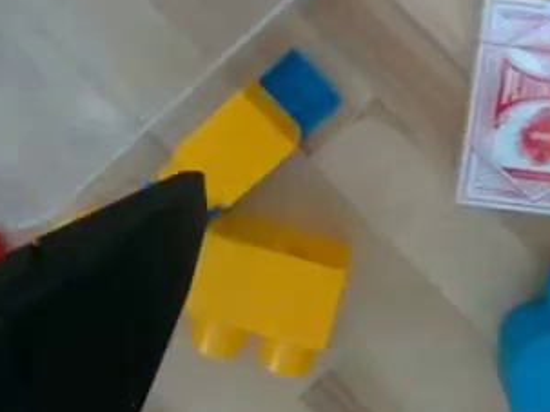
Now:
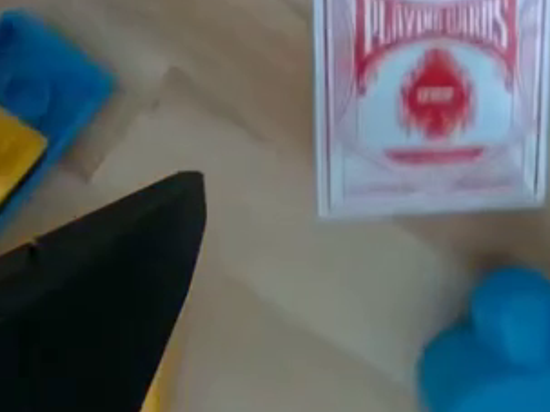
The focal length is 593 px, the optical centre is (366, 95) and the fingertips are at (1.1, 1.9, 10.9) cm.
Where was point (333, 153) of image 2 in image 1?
[472, 162]
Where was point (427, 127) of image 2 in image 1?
[534, 156]
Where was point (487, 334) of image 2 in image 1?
out of view
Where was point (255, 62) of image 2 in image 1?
[428, 99]
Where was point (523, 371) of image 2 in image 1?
out of view
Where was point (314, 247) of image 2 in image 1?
[445, 224]
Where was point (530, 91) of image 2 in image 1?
out of view
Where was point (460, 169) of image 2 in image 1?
out of view
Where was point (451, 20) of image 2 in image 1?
out of view
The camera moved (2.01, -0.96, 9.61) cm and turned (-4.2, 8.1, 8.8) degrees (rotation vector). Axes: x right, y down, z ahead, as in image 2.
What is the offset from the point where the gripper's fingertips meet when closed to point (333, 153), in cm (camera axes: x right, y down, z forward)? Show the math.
Match in image 1: (472, 162)
Lens distortion: small
Corrected for the turn = (472, 162) rotated by (4.2, -8.1, -8.8) degrees = (393, 107)
Shift in x = 393 - 333 = 60 px
Pixels from centre = 393 - 366 = 27 px
Depth = (focal length * move right - pixels from centre * move ahead) / shift = (593 * 2.01 - 27 * 9.61) / 60 = (1191.93 - 259.47) / 60 = 932.46 / 60 = 15.5 cm
Right of the camera = (x - centre x) * depth / focal length = (333 - 366) * 15.5 / 593 = -0.9 cm
Down from the camera = (y - centre y) * depth / focal length = (153 - 95) * 15.5 / 593 = 1.5 cm
Offset = (right, down, depth) - fingertips = (-0.9, 1.5, 15.5) - (1.1, 1.9, 10.9) = (-2.0, -0.4, 4.6) cm
Between the fingers? no
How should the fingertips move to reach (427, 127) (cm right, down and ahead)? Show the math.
Match in image 1: (534, 156)
Lens distortion: small
Corrected for the turn = (534, 156) rotated by (4.2, -8.1, -8.8) degrees = (450, 92)
Shift in y = 92 - 127 = -35 px
Pixels from centre = 92 - 95 = -3 px
Depth = (focal length * move down - pixels from centre * move ahead) / shift = (593 * (-0.96) - (-3) * 9.61) / (-35) = (-569.28 - (-28.83)) / (-35) = -540.45 / (-35) = 15.4 cm
Right of the camera = (x - centre x) * depth / focal length = (427 - 366) * 15.4 / 593 = 1.6 cm
Down from the camera = (y - centre y) * depth / focal length = (127 - 95) * 15.4 / 593 = 0.8 cm
Offset = (right, down, depth) - fingertips = (1.6, 0.8, 15.4) - (1.1, 1.9, 10.9) = (0.5, -1.1, 4.5) cm
Between the fingers? no
